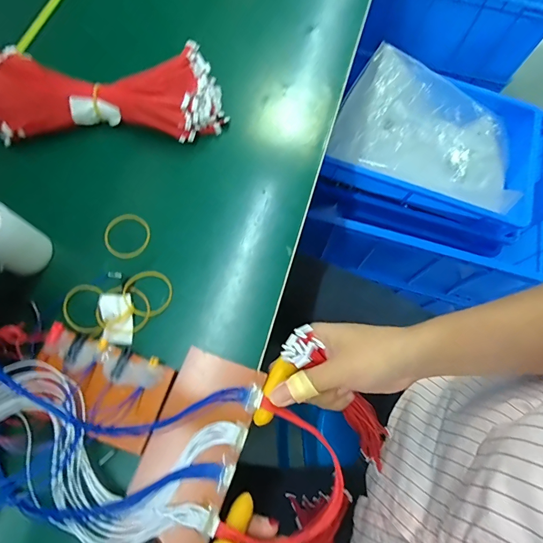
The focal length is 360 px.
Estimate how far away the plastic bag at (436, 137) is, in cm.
71.4
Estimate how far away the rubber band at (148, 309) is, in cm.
34.6
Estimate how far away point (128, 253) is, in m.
0.364
